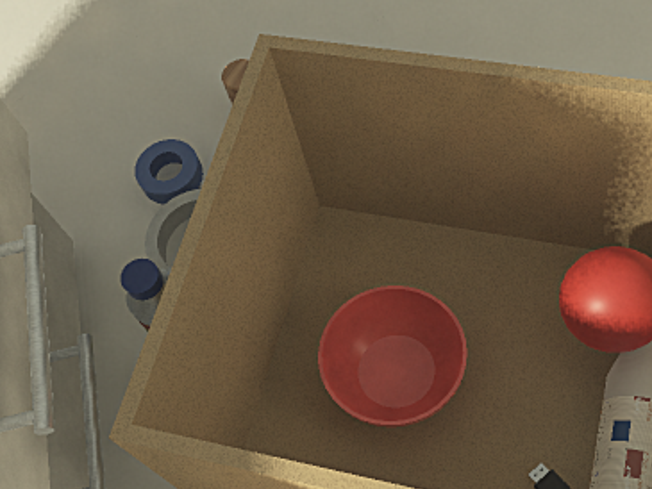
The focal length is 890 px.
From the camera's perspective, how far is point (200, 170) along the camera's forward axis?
0.857 m

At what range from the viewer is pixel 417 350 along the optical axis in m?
0.737

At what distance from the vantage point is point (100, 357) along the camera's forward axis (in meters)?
0.789

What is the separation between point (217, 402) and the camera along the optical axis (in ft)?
2.124

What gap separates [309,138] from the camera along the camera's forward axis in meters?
0.726

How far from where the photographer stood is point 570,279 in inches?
25.52

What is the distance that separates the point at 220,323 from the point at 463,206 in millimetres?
244

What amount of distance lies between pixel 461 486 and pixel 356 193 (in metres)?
0.266

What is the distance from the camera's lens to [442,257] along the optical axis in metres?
0.779

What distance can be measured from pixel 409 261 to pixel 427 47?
0.787ft

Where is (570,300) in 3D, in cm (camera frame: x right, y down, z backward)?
(17.8, 4.1, -64.3)

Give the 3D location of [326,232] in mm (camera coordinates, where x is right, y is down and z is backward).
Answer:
(0, -10, -809)

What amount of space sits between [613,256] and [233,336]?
0.282 m

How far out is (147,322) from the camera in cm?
71.5
